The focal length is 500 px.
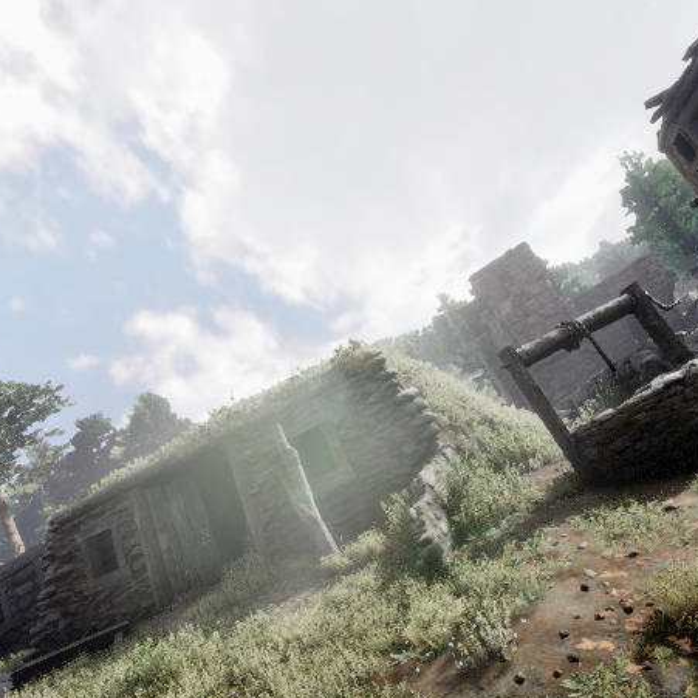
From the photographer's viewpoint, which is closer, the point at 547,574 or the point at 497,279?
the point at 547,574

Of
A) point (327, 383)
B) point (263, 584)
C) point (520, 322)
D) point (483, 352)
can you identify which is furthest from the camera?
point (483, 352)

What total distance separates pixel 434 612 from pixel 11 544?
91.1 ft

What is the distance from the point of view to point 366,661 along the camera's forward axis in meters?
3.72

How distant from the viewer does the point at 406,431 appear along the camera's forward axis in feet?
27.3

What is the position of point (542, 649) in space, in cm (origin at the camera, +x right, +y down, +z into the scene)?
(125, 194, 311)

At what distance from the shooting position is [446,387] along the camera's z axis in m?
10.4

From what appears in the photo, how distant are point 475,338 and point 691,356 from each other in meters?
28.3

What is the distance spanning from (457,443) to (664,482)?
3964 mm

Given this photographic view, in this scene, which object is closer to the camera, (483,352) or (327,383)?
(327,383)

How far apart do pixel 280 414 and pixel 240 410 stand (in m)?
0.88

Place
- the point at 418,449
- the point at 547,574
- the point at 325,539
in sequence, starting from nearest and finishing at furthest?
the point at 547,574 < the point at 325,539 < the point at 418,449

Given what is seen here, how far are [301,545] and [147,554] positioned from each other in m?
3.53

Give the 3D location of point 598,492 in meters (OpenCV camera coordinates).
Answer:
(2.75, 1.61, 5.42)

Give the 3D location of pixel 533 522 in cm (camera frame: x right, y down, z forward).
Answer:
(200, 190, 532)

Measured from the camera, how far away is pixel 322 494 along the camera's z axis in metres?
8.82

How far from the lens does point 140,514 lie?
10251mm

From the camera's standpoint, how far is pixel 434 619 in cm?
391

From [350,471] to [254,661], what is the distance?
4.09 m

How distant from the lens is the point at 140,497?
408 inches

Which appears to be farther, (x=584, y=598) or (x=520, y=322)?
(x=520, y=322)

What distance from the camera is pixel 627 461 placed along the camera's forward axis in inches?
210

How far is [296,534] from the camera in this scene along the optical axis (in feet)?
29.1
